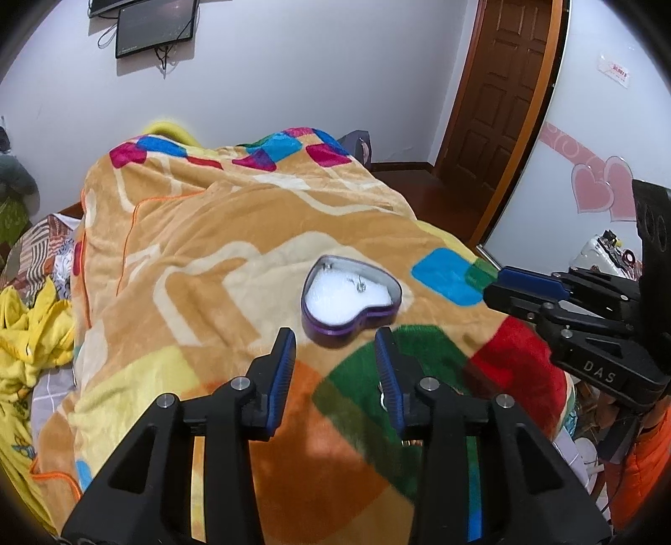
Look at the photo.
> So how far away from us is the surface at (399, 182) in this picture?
Close to 1893 millimeters.
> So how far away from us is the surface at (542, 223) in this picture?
Close to 872 millimeters.
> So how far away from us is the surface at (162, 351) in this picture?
Close to 168 millimeters.
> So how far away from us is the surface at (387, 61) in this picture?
Close to 1252 millimeters.
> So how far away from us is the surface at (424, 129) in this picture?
Close to 1828 millimeters.
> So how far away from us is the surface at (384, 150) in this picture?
Close to 1817 millimeters.
